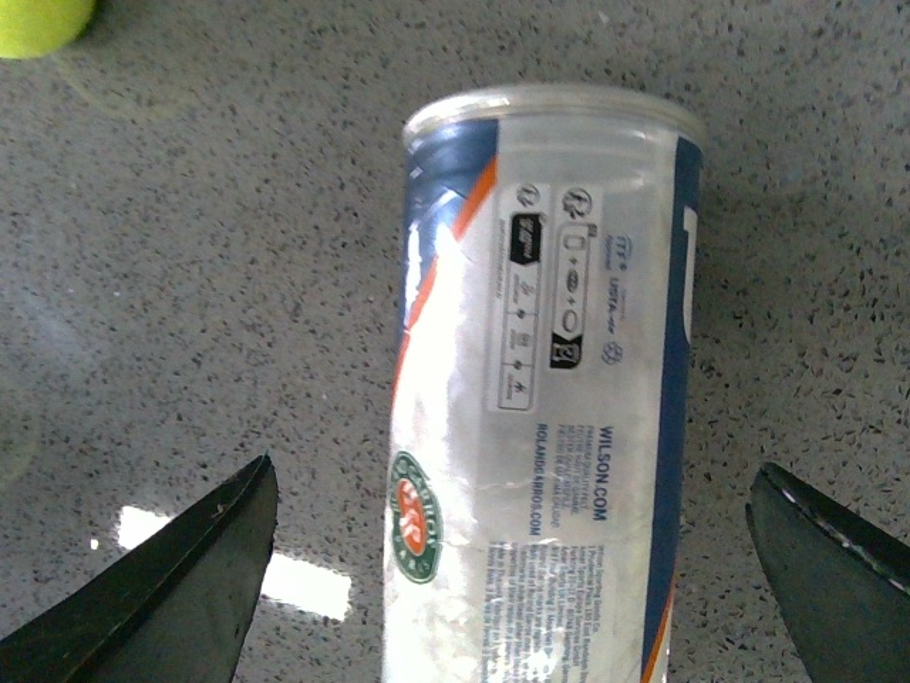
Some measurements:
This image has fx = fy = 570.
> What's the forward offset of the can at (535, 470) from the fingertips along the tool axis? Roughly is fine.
About 0.01 m along the axis.
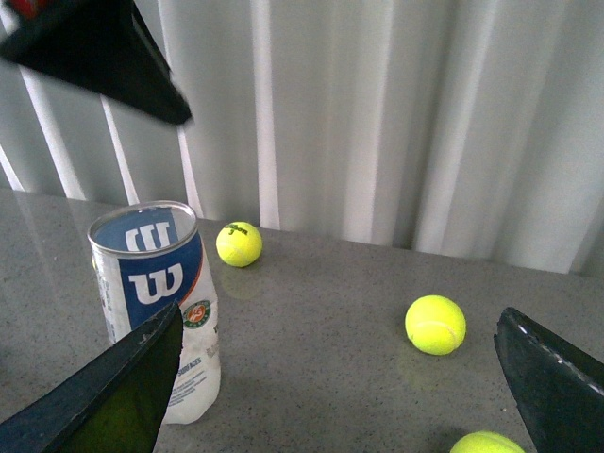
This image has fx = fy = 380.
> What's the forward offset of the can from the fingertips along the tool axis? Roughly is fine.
About 0.12 m along the axis.
